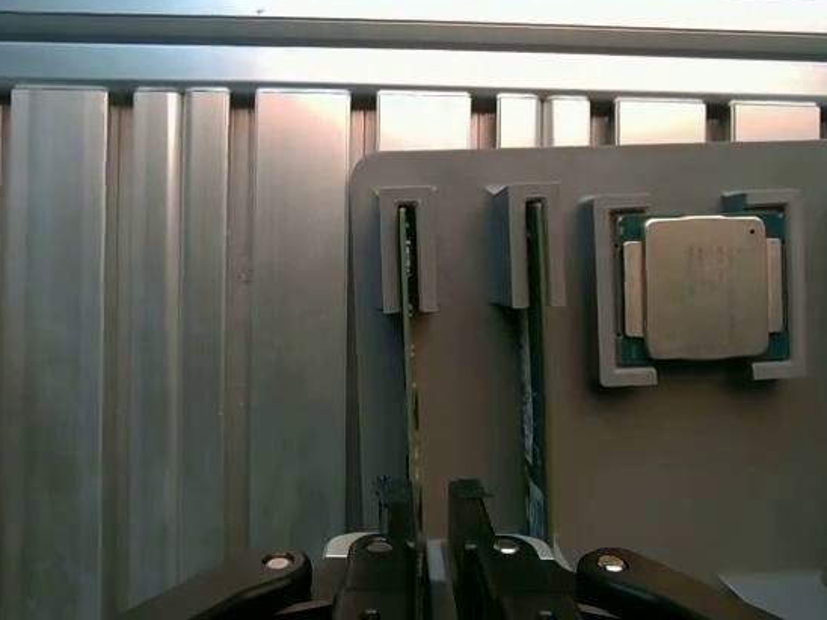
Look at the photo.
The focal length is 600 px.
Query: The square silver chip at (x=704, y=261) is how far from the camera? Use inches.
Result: The camera is 7.0 in from the square silver chip at (x=704, y=261).
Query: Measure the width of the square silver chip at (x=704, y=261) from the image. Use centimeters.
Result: About 3.8 cm.
